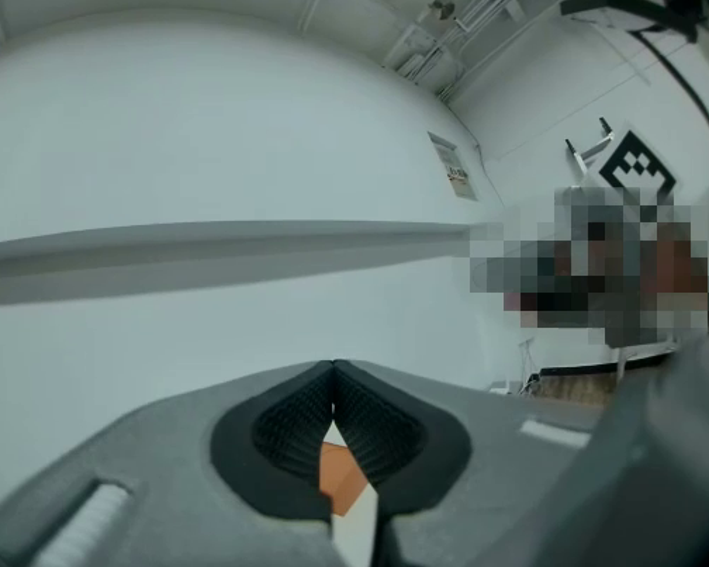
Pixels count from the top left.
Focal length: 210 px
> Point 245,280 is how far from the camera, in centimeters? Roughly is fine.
Maybe 62 cm.
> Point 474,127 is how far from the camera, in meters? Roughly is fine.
Roughly 1.66 m.
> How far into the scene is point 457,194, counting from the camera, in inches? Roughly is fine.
Close to 50 in.
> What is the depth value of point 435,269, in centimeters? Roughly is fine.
116 cm, roughly.
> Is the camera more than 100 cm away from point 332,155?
No.
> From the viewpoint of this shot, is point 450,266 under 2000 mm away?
Yes.
